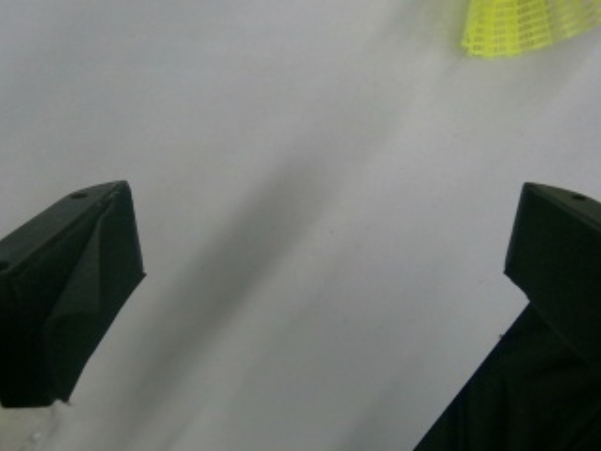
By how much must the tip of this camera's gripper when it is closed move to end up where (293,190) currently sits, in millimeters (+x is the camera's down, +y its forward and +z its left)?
(-9, 51, 9)

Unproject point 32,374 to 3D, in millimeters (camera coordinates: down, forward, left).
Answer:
(23, 63, 41)

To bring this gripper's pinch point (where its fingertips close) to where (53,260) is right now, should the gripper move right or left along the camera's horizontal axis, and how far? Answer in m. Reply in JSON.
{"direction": "left", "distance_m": 0.045}

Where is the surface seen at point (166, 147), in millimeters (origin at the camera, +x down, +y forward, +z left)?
(-28, 146, 48)

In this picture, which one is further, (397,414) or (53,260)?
(397,414)

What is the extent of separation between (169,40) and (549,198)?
0.414 ft

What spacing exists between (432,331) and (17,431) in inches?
6.66

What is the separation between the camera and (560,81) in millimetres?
177

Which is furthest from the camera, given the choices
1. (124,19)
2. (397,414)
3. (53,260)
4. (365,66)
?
(397,414)

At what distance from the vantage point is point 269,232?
15.9 cm

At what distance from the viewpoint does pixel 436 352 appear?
185mm

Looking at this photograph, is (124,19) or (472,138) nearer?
(124,19)

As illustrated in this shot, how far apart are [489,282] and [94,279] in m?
0.17

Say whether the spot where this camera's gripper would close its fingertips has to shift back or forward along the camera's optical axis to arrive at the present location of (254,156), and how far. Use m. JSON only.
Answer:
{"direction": "forward", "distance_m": 0.046}

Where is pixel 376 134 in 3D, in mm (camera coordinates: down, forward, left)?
(-36, 162, -30)

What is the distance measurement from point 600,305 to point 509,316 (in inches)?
5.08

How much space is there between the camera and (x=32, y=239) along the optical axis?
0.215 ft

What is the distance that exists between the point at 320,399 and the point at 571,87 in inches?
6.96

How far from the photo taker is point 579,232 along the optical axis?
7.6 centimetres

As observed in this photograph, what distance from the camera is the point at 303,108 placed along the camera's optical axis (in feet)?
0.51

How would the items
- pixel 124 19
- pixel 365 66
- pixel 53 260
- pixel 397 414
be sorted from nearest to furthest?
pixel 53 260 < pixel 124 19 < pixel 365 66 < pixel 397 414

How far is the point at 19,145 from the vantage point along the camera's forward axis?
136mm

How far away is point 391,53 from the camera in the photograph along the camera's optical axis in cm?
15.8

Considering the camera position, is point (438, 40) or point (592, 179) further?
point (592, 179)

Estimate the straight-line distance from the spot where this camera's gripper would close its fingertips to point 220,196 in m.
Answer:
0.06

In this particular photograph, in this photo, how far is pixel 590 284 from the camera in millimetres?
74

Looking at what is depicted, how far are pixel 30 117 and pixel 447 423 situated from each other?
0.29 metres
